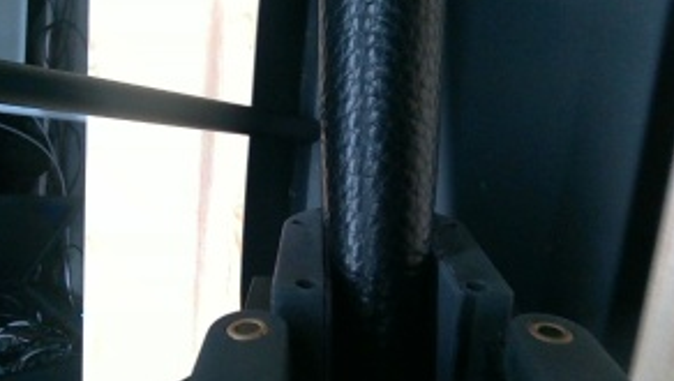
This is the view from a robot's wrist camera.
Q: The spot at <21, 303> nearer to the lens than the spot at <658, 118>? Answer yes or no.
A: No
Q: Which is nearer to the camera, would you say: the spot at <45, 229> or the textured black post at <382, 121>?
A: Of the two, the spot at <45, 229> and the textured black post at <382, 121>, the one nearest the camera is the textured black post at <382, 121>.
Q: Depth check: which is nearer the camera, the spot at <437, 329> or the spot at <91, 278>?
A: From the camera's viewpoint, the closer of the spot at <437, 329> and the spot at <91, 278> is the spot at <437, 329>.
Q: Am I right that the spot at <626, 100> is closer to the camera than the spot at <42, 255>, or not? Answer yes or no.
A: Yes
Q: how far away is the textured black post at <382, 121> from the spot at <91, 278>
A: Taking depth into account, the spot at <91, 278> and the textured black post at <382, 121> are 0.358 meters apart.
